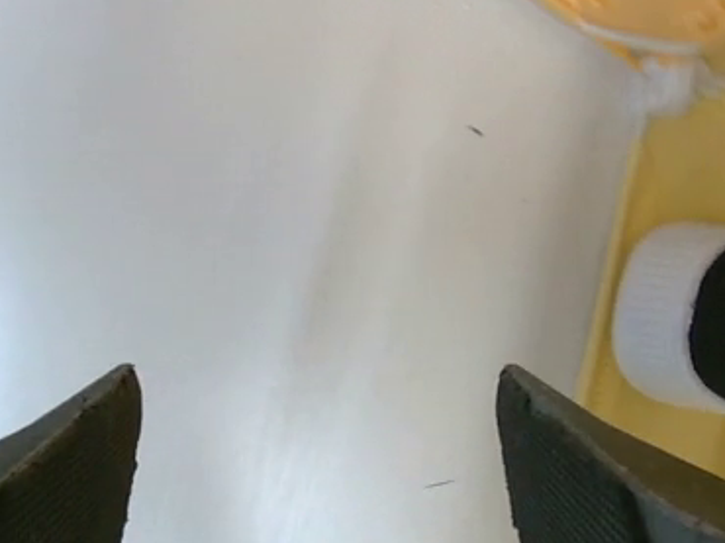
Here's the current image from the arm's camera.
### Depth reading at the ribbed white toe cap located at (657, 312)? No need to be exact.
289 mm

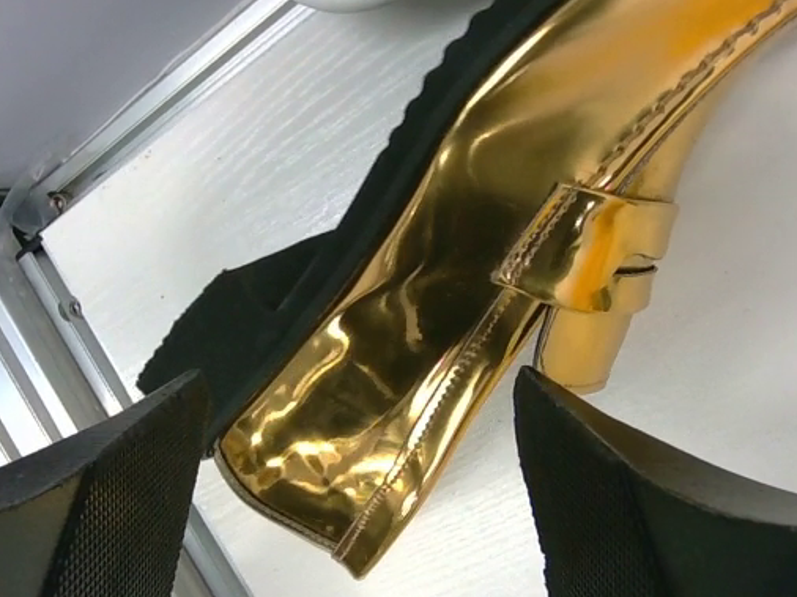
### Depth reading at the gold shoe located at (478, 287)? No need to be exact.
160 mm

